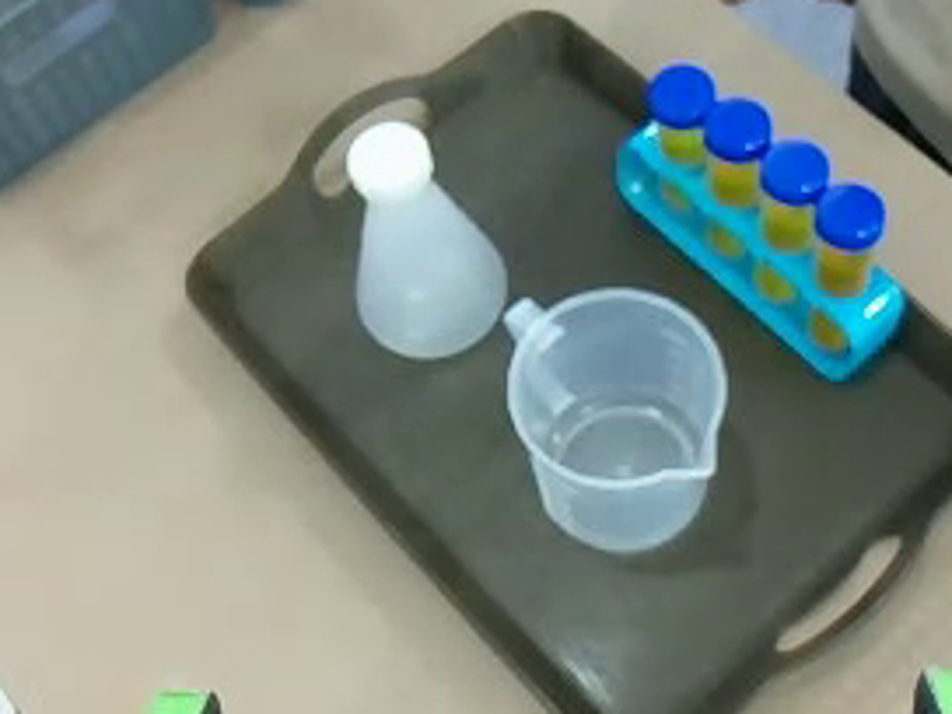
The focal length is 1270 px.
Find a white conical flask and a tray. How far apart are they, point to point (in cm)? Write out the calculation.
White conical flask: at (428, 274), depth ≈ 64.3 cm
Tray: at (645, 649), depth ≈ 61.6 cm
Gap across the image ≈ 21.6 cm
Depth gap = 64.3 − 61.6 = 2.7 cm
Straight-line distance = √(gap across the image² + depth gap²) = √(21.6² + 2.7²) = 21.8 cm
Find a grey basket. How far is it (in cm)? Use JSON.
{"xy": [1, 82], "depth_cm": 71.2}
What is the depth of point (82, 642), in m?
0.644
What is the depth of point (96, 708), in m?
0.626
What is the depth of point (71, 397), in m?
0.710
